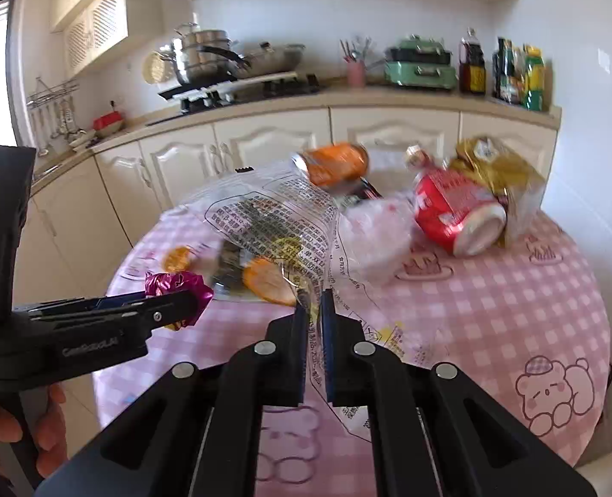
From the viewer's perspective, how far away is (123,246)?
128.0 centimetres

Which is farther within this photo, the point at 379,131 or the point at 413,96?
the point at 379,131

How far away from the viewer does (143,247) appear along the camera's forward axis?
0.301m

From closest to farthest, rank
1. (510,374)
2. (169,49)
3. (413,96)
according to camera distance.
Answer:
(510,374), (413,96), (169,49)

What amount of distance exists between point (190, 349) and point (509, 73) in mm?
1138

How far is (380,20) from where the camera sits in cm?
84.7

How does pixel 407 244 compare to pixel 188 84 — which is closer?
pixel 407 244

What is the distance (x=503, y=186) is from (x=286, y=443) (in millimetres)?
282

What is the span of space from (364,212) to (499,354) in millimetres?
161

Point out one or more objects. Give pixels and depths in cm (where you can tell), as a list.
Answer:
- clear printed plastic bag (270, 220)
- gold packet (493, 168): 22.1 cm
- red cup (458, 215): 20.4 cm

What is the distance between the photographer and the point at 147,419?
0.161ft

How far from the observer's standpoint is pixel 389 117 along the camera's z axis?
678mm

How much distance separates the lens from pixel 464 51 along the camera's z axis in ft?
2.226

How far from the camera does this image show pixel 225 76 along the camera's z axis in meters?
0.963

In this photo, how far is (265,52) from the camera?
76.7cm

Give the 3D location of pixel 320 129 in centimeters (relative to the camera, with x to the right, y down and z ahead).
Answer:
(4.2, -36.2, 75.0)

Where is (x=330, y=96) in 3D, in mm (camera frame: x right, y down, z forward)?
(70, -438, 676)

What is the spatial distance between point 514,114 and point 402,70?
401mm
